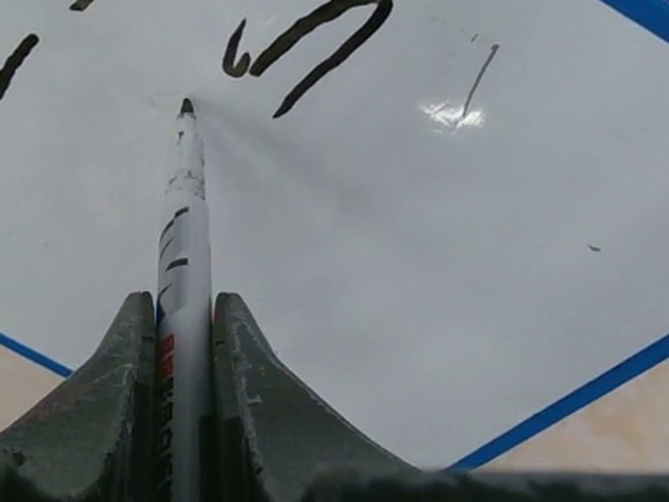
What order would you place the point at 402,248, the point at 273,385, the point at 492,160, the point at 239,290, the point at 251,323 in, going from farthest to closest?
the point at 239,290, the point at 402,248, the point at 492,160, the point at 251,323, the point at 273,385

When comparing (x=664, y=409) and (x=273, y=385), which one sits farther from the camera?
(x=664, y=409)

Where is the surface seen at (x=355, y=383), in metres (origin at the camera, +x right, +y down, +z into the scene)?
(0.006, 0.041, 0.243)

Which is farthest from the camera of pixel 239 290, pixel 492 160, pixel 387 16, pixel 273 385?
pixel 239 290

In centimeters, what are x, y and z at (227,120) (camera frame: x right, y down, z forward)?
(-2.5, -3.1, 17.8)

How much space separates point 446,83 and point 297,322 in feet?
0.301

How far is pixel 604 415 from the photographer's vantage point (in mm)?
364

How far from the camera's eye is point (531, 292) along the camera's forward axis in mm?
202

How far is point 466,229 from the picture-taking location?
19.0 centimetres

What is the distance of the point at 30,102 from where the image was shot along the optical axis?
0.183 metres

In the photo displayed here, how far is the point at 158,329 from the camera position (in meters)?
0.112

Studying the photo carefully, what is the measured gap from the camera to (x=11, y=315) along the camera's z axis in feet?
0.809

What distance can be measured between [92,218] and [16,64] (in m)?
0.051

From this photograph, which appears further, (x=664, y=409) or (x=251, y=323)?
(x=664, y=409)

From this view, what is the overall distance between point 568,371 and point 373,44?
113mm

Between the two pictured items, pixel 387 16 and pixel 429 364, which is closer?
pixel 387 16

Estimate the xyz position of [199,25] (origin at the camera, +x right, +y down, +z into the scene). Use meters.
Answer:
(-0.029, -0.049, 0.161)

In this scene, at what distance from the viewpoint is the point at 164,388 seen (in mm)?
97

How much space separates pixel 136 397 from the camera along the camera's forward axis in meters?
0.087

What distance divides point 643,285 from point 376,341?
0.234ft

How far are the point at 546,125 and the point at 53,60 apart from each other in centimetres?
11.3

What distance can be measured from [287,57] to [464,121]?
1.61 inches

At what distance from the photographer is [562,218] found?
0.183 metres
